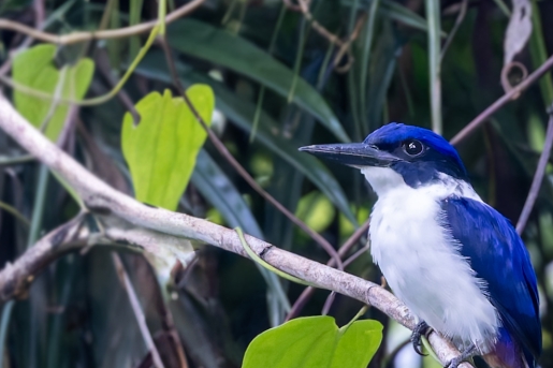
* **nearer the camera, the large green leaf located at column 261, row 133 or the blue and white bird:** the blue and white bird
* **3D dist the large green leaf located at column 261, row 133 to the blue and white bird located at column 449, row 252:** 155 mm
